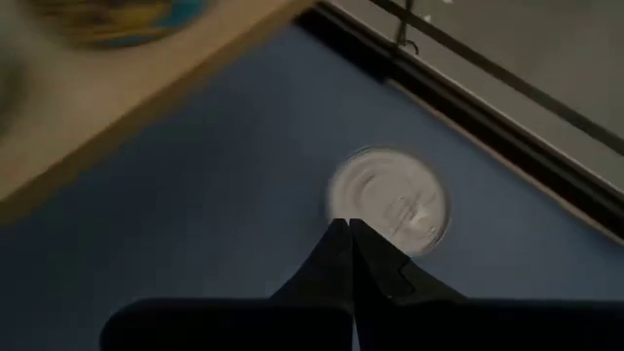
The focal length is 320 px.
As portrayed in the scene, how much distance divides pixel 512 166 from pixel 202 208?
0.262 meters

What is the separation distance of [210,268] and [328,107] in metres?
0.168

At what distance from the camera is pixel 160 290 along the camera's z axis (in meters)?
0.225

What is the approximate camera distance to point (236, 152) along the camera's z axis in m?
0.270

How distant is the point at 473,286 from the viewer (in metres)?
0.231

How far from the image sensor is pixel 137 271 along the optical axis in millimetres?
230

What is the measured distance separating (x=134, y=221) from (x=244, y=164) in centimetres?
9.5

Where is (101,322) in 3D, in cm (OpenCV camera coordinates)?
(-14.6, 10.0, 21.7)

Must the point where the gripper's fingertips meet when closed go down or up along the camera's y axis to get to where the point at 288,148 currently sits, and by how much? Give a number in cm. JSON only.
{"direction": "up", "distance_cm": 4.3}

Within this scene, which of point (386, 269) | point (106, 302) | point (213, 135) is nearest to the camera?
point (386, 269)

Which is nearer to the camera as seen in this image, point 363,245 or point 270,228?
point 363,245

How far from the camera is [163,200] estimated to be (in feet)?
0.826

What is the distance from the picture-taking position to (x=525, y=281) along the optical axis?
232 millimetres

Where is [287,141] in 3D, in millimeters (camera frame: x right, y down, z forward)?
(-23, -31, 276)

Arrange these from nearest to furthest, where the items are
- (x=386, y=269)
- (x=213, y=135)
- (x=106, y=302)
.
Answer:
(x=386, y=269) → (x=106, y=302) → (x=213, y=135)

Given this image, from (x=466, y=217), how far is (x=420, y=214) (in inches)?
1.91

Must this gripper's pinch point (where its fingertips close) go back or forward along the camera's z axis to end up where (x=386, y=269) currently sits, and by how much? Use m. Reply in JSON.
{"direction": "back", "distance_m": 0.040}

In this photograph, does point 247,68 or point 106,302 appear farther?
point 247,68

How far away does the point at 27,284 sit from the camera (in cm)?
22.5

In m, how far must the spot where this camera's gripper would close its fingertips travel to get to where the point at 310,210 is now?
0.145

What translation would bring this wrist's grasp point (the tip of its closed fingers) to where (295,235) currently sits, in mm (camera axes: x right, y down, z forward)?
(-25, 26, 135)

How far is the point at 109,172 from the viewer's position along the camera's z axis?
0.260 m

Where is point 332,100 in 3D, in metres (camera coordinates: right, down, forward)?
(0.017, -0.071, 0.295)

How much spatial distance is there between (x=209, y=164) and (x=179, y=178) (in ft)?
0.085

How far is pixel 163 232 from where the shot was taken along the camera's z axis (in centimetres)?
24.2

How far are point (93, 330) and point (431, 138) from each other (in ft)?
0.972
